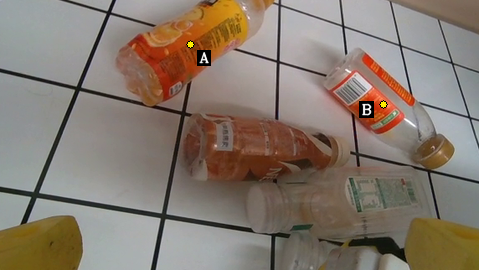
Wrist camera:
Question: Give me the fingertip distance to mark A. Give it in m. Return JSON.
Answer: {"value_m": 0.23}

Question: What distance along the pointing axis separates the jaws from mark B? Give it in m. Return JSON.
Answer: {"value_m": 0.25}

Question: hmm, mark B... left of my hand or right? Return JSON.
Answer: {"value": "right"}

